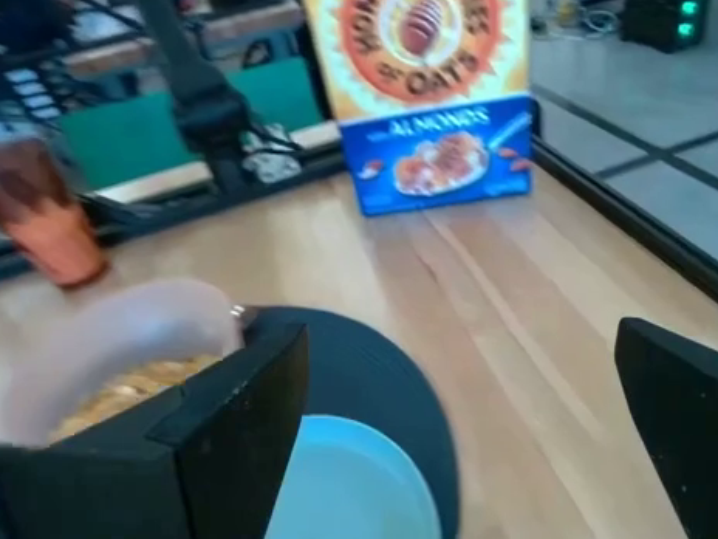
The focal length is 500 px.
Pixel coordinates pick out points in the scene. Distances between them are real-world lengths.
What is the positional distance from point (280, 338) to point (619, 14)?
4.090 m

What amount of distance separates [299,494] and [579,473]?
184 millimetres

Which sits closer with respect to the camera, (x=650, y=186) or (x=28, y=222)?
(x=28, y=222)

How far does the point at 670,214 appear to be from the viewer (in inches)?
70.23

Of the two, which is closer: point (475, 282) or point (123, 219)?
point (475, 282)

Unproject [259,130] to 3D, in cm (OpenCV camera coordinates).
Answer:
(-14.1, -20.0, 74.1)

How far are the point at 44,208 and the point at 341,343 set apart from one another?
14.27 inches

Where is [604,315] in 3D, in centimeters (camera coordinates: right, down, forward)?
(20.4, 3.8, 40.0)

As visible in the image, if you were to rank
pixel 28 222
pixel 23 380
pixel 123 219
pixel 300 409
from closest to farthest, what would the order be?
pixel 300 409
pixel 23 380
pixel 28 222
pixel 123 219

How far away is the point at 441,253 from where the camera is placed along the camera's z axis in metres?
0.516

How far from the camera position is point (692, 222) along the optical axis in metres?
1.726

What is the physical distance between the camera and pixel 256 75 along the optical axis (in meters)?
1.954

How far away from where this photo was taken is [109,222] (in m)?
0.677

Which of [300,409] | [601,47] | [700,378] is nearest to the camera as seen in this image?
[700,378]

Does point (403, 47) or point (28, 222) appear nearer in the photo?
point (403, 47)

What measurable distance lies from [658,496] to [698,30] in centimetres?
365.1

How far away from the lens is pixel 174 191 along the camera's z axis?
727mm

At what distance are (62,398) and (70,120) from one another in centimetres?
174.7

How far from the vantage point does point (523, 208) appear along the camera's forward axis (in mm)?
544

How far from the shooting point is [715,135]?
2127mm

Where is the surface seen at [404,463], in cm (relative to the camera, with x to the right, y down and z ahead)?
(3.0, 12.5, 32.4)

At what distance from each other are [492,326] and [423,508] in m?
0.172

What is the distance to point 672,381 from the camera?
0.078 metres
